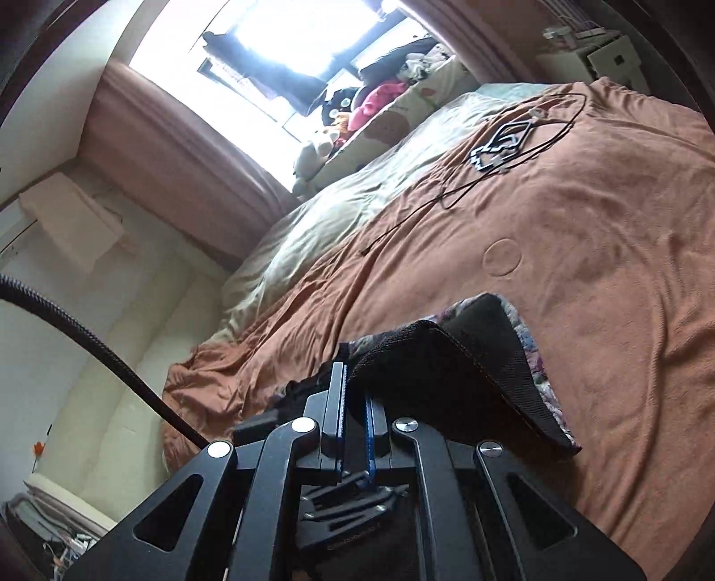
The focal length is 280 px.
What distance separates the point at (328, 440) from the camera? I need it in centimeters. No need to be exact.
approximately 8 cm
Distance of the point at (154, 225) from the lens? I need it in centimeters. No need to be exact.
approximately 146 cm
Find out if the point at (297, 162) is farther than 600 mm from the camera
yes
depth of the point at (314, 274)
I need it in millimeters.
approximately 808 mm
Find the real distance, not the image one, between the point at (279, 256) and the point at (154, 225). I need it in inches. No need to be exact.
approximately 47 in
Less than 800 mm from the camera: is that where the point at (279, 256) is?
no
